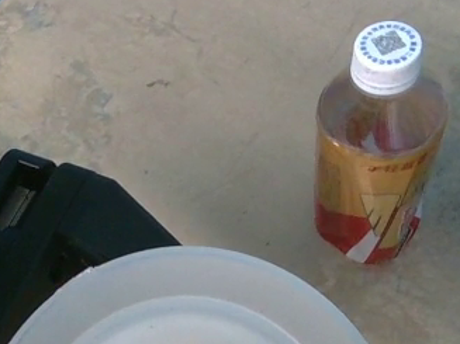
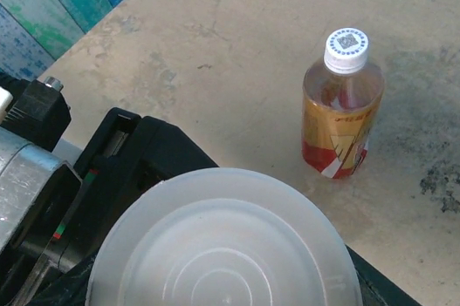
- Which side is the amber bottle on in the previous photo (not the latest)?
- right
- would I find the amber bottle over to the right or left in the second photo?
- right
